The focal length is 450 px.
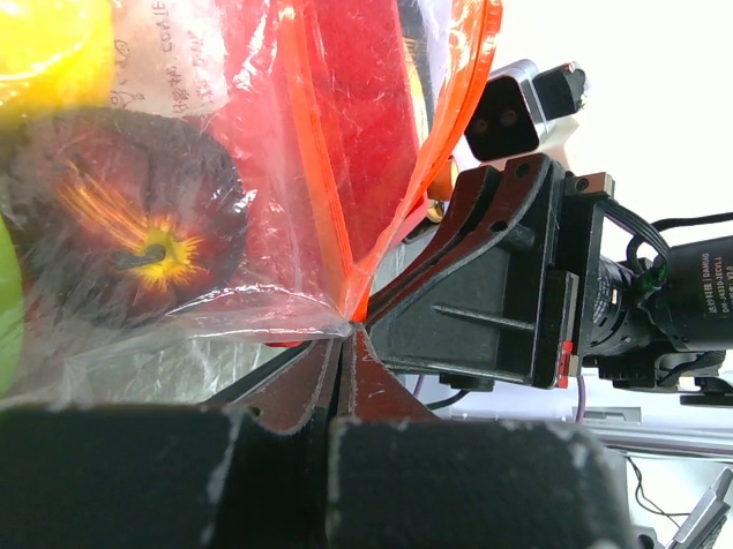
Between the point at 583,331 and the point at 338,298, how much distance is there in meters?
0.11

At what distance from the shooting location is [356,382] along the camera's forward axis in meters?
0.09

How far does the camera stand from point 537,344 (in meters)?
0.19

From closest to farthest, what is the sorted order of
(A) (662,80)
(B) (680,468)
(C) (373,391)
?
1. (C) (373,391)
2. (A) (662,80)
3. (B) (680,468)

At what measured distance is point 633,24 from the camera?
0.61m

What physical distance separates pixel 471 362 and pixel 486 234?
0.05m

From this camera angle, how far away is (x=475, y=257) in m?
0.18

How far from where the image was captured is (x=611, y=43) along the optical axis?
0.62 metres

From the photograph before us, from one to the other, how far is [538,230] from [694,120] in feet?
1.91

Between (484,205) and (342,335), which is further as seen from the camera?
(484,205)

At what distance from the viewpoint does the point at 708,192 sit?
61.7cm

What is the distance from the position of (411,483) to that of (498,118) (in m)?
0.24

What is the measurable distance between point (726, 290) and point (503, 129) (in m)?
0.13

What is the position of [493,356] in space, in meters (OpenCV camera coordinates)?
(0.054, 0.035, 0.192)

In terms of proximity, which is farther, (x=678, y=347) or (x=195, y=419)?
(x=678, y=347)

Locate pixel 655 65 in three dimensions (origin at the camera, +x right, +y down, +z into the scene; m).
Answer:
(0.391, -0.284, 0.608)

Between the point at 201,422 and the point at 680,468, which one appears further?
the point at 680,468

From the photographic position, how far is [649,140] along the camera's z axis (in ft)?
2.07

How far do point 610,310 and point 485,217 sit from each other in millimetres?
89

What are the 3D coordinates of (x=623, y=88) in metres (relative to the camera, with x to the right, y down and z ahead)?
(0.360, -0.261, 0.627)

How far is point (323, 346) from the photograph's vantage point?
0.12 metres

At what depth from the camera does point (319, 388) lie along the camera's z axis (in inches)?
3.48

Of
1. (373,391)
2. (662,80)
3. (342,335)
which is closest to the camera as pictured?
(373,391)
